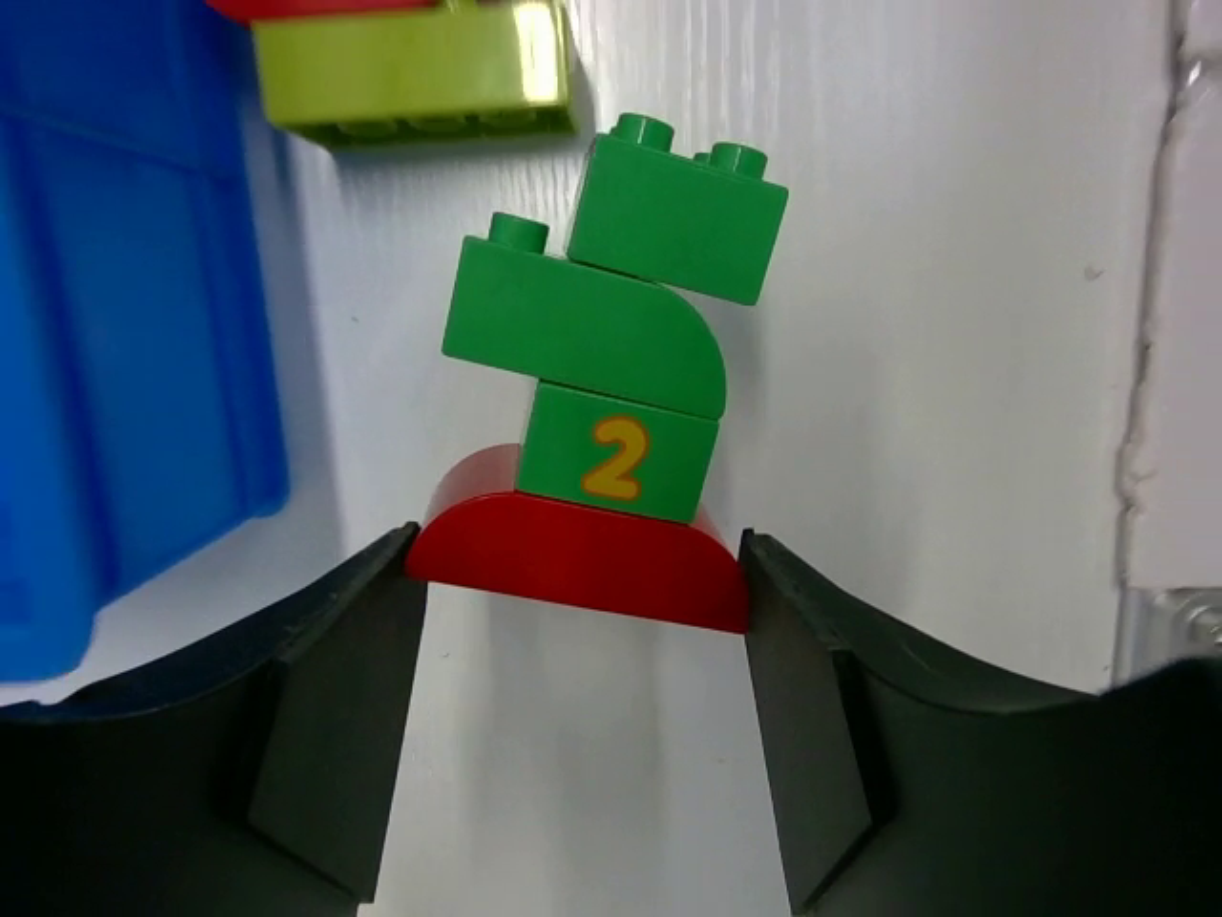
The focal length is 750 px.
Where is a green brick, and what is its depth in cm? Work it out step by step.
Location: (663, 218)
Edges: (584, 181), (775, 234)
Apparent size = sqrt((775 - 584)^2 + (234 - 181)^2) = 198 px
Actual size: about 3.1 cm
Depth = focal length * actual size / apparent size = 750 * 3.1 / 198 = 11.7 cm
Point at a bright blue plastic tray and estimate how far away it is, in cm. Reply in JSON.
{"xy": [142, 444], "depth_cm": 14.1}
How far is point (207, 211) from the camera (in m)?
0.164
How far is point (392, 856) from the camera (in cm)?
22.7
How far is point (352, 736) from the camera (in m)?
0.105
